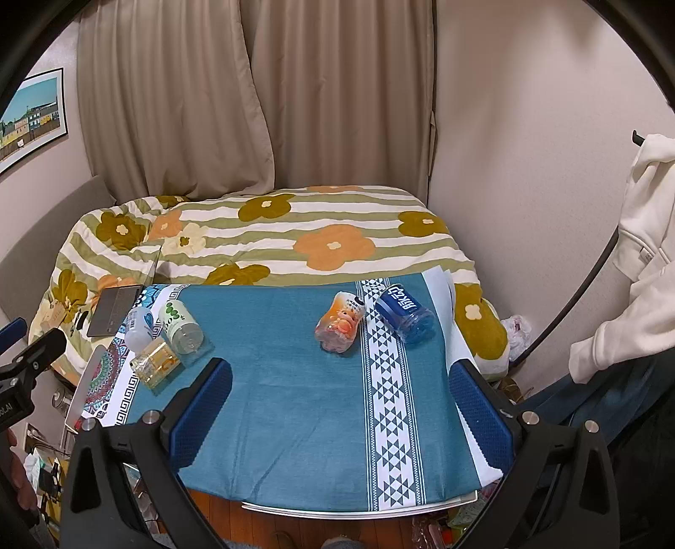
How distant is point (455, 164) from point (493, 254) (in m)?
0.50

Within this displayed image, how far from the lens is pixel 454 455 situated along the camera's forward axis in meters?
0.27

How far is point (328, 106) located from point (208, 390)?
4.873ft

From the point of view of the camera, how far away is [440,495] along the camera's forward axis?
0.733 feet

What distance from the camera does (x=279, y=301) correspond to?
1.611 feet

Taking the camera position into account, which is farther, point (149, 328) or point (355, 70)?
point (355, 70)

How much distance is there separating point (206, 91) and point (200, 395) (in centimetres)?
154.1

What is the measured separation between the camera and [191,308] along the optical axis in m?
0.48

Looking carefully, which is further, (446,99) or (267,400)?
(446,99)

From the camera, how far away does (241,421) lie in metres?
0.32

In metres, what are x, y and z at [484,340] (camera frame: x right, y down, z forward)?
(0.362, 0.129, 0.564)

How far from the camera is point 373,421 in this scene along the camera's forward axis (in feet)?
1.05

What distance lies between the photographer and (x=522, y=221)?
2.320ft

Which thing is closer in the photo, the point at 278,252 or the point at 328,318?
the point at 328,318

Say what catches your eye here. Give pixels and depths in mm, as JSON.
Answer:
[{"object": "orange-banded cup", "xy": [157, 360], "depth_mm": 327}, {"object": "white cup", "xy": [137, 330], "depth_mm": 362}, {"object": "green-dotted cup", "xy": [182, 325], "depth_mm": 365}, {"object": "blue cup", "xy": [404, 315], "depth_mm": 387}, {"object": "orange patterned cup", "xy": [339, 323], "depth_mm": 377}]

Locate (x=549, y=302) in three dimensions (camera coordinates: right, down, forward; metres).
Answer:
(0.653, 0.044, 0.605)

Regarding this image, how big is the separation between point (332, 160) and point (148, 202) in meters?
1.18

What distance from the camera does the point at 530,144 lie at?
576mm
